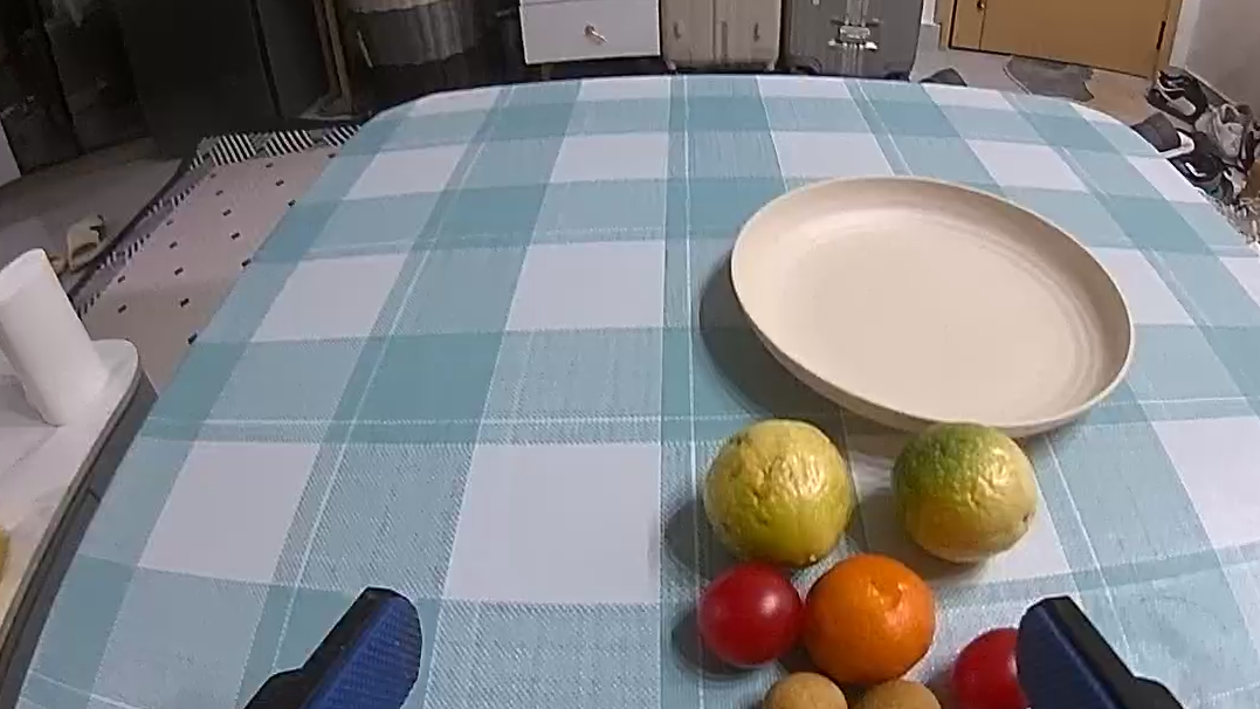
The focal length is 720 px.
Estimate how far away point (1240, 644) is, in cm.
21.0
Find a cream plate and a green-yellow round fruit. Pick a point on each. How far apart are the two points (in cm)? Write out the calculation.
Cream plate: pixel (921, 302), depth ≈ 34.8 cm
Green-yellow round fruit: pixel (778, 487), depth ≈ 21.6 cm
Difference in the image plane ≈ 11.0 cm
Depth difference = 34.8 − 21.6 = 13.2 cm
Total distance = √(difference in the image plane² + depth difference²) = √(11.0² + 13.2²) = 17.2 cm
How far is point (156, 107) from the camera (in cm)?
151.0
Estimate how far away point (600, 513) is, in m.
0.262
